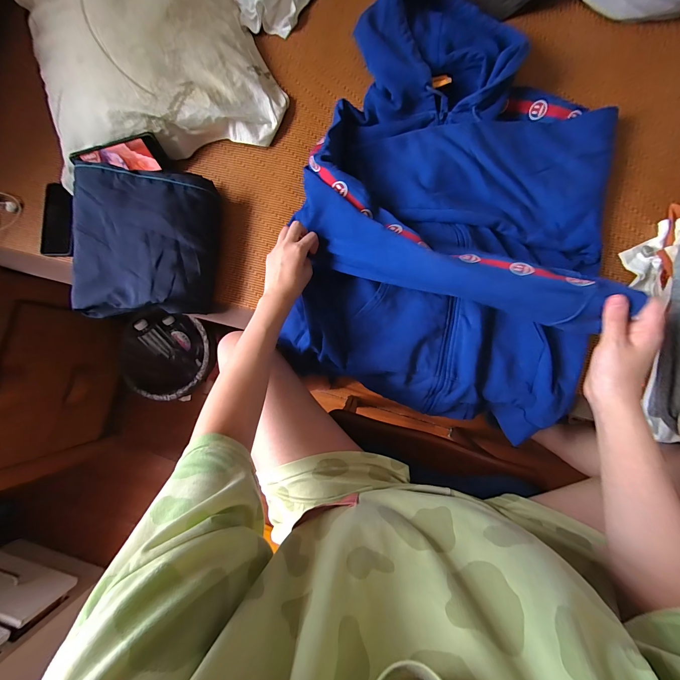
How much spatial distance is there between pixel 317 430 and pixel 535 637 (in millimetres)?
317

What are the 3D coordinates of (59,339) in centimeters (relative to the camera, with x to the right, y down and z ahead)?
(-71.0, -0.2, 74.5)

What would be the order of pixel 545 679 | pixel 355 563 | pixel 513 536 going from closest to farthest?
pixel 545 679 → pixel 355 563 → pixel 513 536

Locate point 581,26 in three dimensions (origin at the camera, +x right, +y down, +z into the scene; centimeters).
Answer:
(44.5, -57.8, 54.2)

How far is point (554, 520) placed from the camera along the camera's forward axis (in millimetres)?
424

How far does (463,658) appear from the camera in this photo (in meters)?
0.194

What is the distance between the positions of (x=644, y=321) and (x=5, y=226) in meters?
1.114

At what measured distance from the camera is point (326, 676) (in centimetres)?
17.3

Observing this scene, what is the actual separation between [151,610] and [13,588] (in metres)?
1.149

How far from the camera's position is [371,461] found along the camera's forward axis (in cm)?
47.4

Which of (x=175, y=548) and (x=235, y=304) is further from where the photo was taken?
(x=235, y=304)

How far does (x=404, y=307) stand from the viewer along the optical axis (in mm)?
530

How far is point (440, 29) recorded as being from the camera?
51.3cm

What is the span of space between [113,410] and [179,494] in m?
0.893

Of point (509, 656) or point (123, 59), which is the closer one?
point (509, 656)

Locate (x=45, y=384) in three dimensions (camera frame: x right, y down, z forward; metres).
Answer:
(-0.739, 0.113, 0.739)

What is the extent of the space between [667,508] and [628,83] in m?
0.698

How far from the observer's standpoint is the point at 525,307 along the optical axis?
395mm

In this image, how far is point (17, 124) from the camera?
673 millimetres

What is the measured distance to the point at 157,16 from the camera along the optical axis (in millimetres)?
506

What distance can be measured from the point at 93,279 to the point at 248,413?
0.378 metres

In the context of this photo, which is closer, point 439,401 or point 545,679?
point 545,679

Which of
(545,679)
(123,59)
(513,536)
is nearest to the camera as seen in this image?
(545,679)
